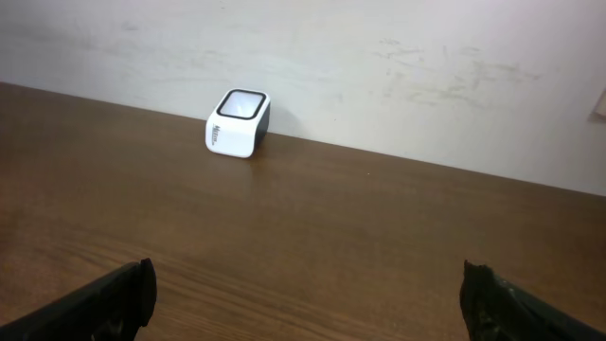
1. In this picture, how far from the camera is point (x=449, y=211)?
About 0.461 meters
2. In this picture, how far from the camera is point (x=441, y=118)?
About 0.569 meters
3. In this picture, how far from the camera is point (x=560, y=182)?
About 0.568 meters
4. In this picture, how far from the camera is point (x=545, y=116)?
About 0.526 meters
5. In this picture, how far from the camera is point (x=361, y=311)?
About 0.291 meters
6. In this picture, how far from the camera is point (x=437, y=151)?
About 0.598 meters
